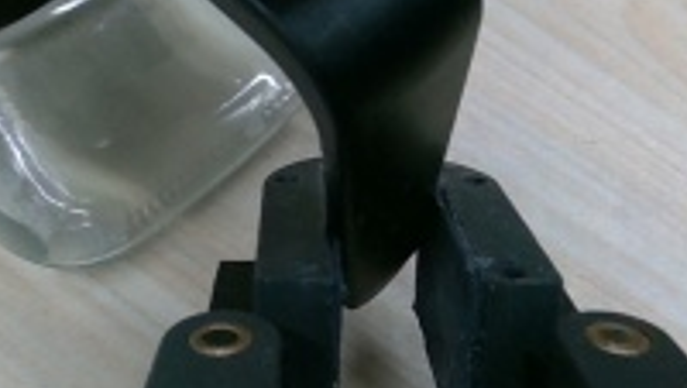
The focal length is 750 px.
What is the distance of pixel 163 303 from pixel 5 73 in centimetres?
5.1

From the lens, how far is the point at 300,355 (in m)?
0.075

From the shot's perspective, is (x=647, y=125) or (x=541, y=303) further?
(x=647, y=125)

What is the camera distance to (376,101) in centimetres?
6.5

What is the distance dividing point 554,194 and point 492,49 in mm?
32

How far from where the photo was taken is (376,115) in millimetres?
67

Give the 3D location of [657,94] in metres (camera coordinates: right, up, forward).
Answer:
(0.061, 0.020, 0.148)

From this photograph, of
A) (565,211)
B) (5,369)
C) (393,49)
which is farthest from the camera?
(565,211)

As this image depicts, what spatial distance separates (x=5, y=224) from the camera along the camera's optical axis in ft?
0.408

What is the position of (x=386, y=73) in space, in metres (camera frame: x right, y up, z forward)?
(0.004, 0.010, 0.064)

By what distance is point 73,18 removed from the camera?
0.135 metres

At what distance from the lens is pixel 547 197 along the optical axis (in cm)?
13.7

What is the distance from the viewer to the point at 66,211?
0.414 feet

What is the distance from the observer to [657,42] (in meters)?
0.153

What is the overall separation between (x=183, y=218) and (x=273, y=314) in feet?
0.192

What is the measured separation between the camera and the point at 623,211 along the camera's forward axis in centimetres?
13.8

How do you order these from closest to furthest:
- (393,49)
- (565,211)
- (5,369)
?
(393,49)
(5,369)
(565,211)

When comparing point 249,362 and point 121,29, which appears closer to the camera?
point 249,362

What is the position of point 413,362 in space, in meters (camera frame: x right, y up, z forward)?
(0.011, -0.027, 0.123)

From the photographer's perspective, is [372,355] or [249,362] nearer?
[249,362]

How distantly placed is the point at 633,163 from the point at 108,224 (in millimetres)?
96

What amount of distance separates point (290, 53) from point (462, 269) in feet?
0.104
